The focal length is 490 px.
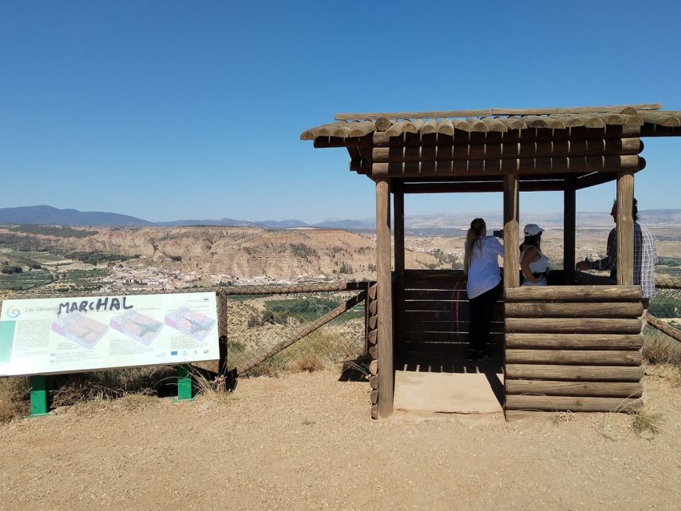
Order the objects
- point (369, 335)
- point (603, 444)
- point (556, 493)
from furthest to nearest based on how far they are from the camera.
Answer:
point (369, 335)
point (603, 444)
point (556, 493)

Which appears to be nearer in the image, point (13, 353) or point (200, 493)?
point (200, 493)

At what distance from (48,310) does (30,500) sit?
2288 millimetres

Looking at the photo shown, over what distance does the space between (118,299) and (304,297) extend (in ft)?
52.8

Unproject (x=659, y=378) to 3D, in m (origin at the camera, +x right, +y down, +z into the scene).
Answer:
(3.88, 1.50, 5.88)

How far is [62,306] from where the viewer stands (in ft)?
17.9

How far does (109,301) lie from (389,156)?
11.4 feet

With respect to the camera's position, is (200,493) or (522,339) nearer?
(200,493)

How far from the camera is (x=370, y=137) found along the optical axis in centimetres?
481

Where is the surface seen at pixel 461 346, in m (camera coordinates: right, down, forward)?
(1.70, 1.28, 6.85)

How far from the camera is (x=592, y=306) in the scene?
4.63 metres

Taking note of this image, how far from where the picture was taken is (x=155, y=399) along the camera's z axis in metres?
5.55

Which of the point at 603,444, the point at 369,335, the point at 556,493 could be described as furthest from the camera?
the point at 369,335

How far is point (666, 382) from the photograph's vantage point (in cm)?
574

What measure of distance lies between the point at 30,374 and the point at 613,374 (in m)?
5.78

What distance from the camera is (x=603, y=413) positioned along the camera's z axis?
15.3 feet

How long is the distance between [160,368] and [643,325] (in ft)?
17.8

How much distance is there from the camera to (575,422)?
4.56m

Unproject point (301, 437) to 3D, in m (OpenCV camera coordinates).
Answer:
(-0.37, 1.71, 4.64)

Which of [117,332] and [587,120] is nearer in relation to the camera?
[587,120]

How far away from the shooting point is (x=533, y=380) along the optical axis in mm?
4711

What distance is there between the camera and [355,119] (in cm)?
499

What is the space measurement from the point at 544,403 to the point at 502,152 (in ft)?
8.01
